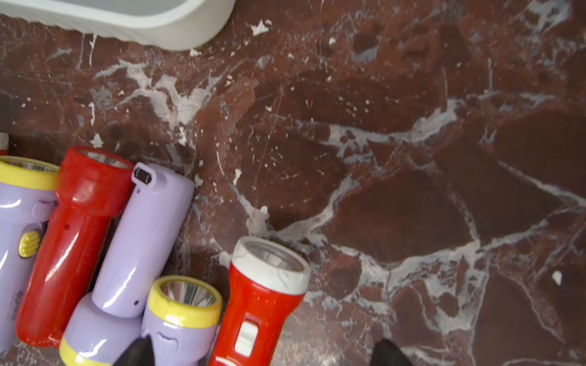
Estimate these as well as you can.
For this image, determine the depth of the surface at [26, 145]. Answer in a sentence.
Answer:
The depth of the surface at [26, 145] is 0.24 m.
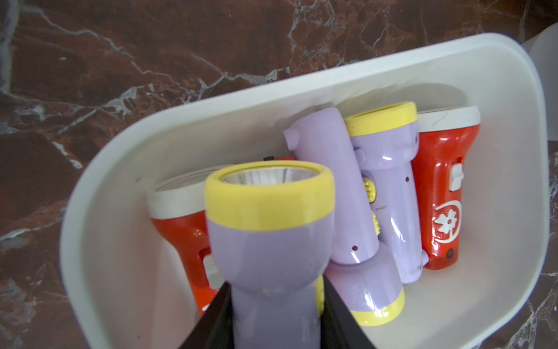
For this image, determine the depth of the surface at [234, 15]. Answer in a sentence.
Answer:
The depth of the surface at [234, 15] is 0.13 m.
